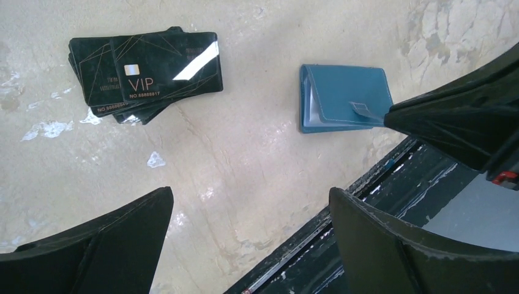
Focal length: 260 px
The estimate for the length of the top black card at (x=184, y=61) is 88 millimeters.
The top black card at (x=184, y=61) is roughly 56 millimeters across.
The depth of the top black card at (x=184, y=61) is 236 millimeters.
